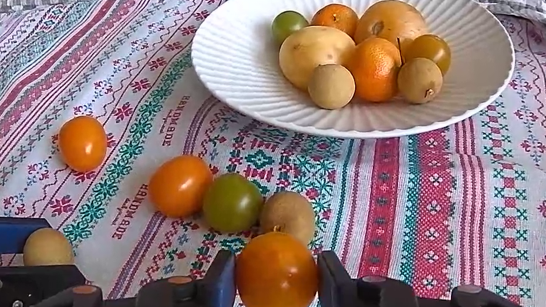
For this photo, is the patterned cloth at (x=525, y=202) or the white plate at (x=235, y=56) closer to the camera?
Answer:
The patterned cloth.
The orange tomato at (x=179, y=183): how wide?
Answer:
0.030 metres.
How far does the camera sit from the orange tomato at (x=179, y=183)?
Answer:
0.221 metres.
